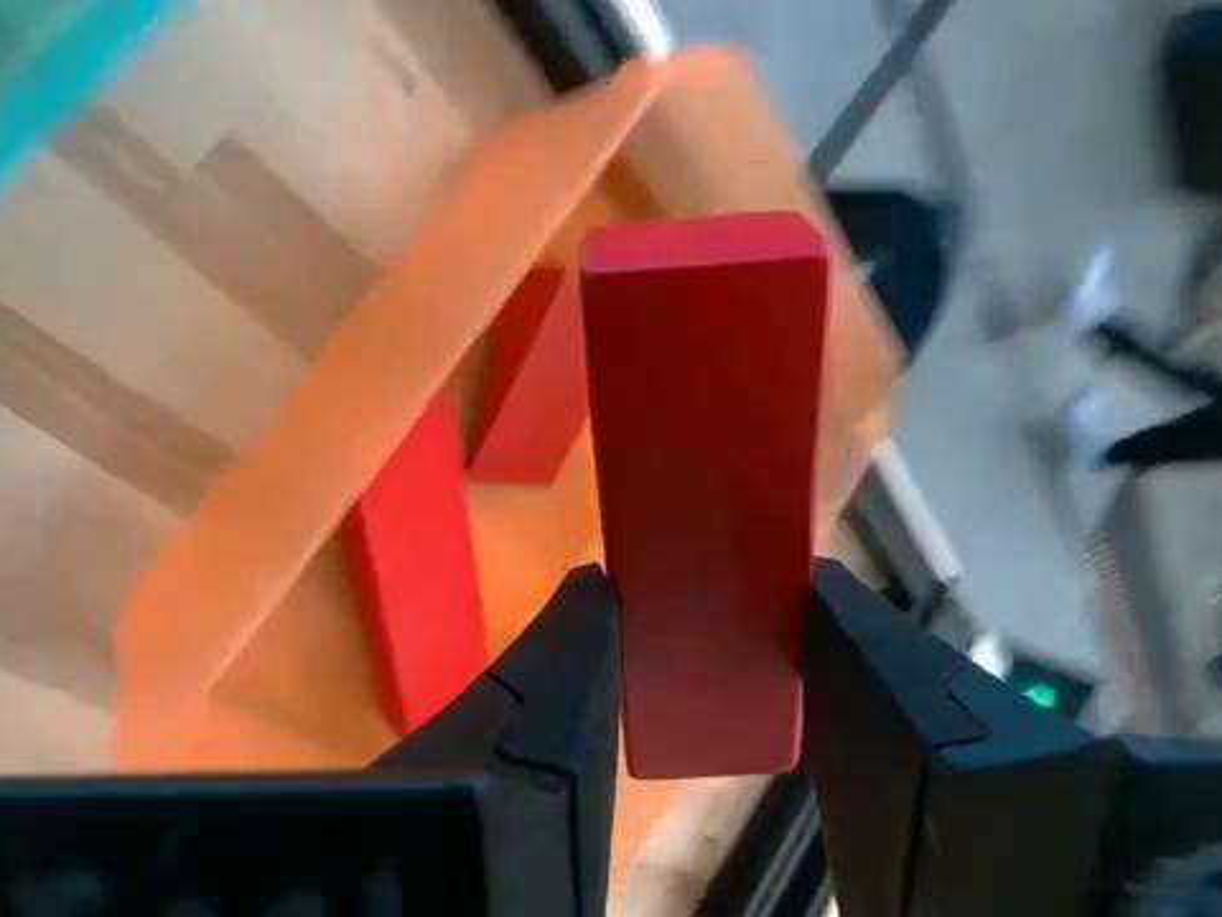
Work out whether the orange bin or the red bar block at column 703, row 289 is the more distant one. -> The orange bin.
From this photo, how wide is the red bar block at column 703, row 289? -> 2 cm.
